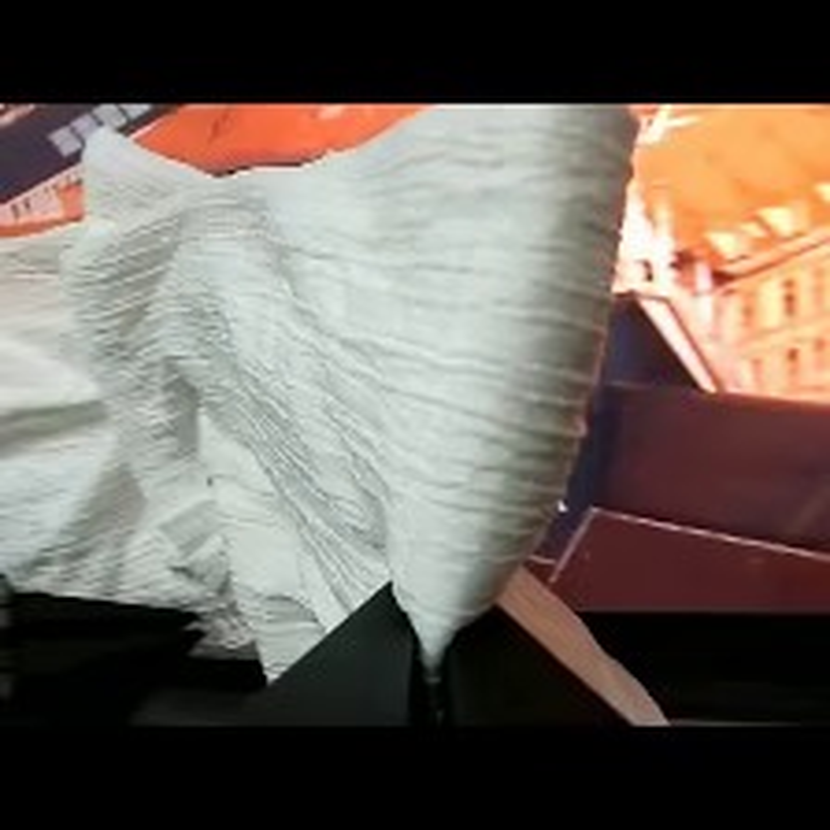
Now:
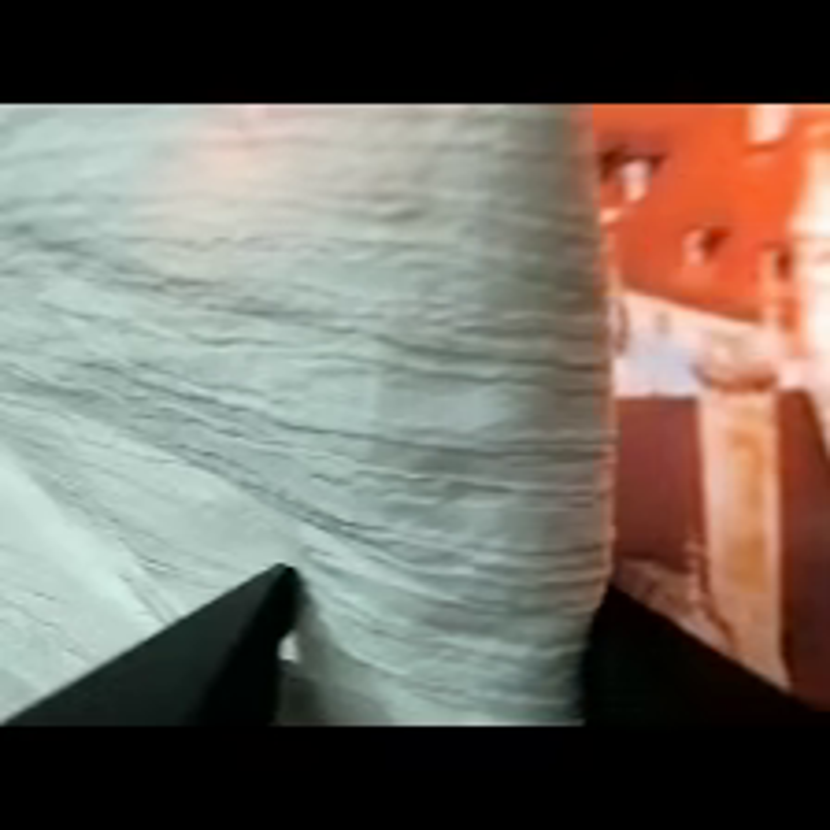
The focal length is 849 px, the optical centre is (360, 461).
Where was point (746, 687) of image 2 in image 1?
on the gripper
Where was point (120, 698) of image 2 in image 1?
on the gripper
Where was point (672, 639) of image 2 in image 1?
on the gripper
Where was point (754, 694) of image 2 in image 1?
on the gripper
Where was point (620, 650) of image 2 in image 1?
on the gripper
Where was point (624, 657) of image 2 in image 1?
on the gripper
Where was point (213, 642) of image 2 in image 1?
on the gripper
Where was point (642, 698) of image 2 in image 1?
on the gripper
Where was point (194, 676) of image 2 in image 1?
on the gripper
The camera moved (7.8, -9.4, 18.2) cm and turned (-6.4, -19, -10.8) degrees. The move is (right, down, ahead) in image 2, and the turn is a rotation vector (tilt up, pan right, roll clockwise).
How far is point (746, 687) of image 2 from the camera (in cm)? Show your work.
In image 1: it moves with the camera, so can't triangulate
Estimated depth ≈ 11.4 cm
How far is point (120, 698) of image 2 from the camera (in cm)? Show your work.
In image 1: it moves with the camera, so can't triangulate
Estimated depth ≈ 10.9 cm
